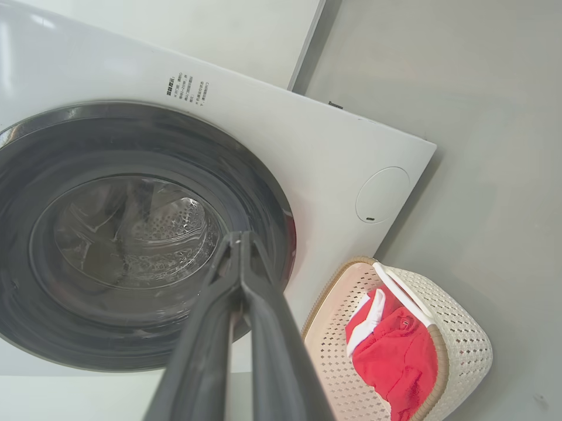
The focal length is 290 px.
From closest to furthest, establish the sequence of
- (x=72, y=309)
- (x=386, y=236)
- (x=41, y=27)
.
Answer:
(x=41, y=27) → (x=72, y=309) → (x=386, y=236)

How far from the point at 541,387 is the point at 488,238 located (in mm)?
190

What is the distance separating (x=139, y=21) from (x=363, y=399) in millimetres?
1021

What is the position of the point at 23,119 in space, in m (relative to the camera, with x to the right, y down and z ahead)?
(-0.296, -0.106, 0.308)

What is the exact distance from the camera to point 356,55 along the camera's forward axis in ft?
2.674

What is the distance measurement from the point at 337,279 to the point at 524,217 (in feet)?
0.864

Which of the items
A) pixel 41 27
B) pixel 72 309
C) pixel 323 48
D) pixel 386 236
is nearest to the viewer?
pixel 41 27

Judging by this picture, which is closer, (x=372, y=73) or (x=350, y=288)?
(x=350, y=288)

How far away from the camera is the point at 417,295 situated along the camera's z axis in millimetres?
405

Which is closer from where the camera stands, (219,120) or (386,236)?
(219,120)

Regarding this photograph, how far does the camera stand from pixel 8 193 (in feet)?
1.035

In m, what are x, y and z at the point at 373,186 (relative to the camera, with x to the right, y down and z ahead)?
(0.153, -0.039, 0.506)

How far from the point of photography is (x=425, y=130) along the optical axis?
1.851ft

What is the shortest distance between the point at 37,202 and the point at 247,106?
300mm

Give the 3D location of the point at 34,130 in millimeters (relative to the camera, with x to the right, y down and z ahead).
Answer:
(-272, -89, 297)

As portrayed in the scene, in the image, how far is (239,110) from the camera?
1.275 ft

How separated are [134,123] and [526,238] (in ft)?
1.648

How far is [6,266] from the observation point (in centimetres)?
34.8

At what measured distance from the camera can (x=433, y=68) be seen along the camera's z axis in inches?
22.67

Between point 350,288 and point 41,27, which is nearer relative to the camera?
point 41,27

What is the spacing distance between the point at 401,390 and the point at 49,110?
0.572 meters

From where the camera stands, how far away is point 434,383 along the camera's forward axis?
0.364m

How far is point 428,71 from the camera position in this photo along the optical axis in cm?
58.5
